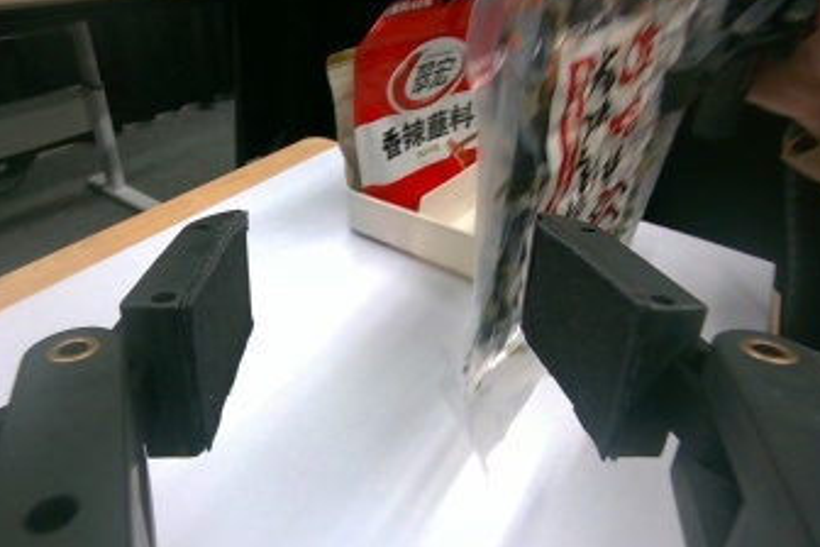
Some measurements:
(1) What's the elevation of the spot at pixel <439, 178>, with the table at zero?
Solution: 5.5 cm
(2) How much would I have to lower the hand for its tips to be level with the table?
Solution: 21.5 cm
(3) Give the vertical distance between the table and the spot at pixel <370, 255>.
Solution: 0.0 cm
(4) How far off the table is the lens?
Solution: 27.3 cm
